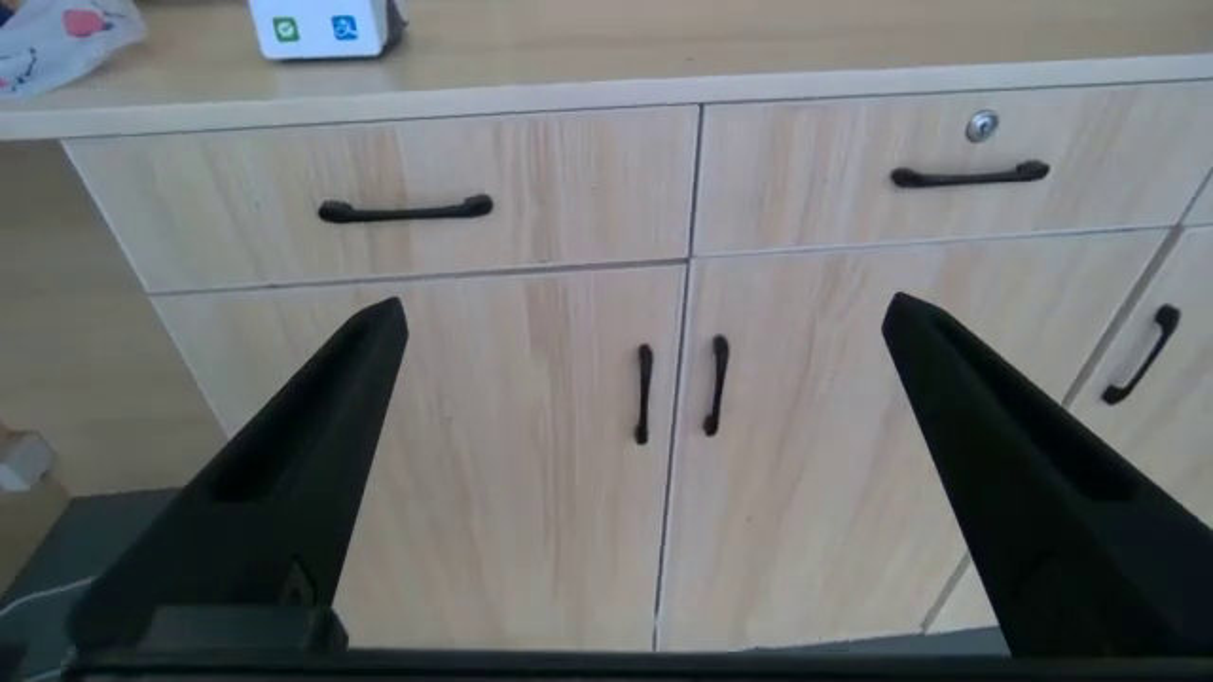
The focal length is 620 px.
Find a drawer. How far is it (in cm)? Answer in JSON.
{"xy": [209, 197], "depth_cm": 46.4}
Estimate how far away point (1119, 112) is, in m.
0.485
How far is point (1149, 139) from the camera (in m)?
0.503
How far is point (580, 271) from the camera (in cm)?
53.9
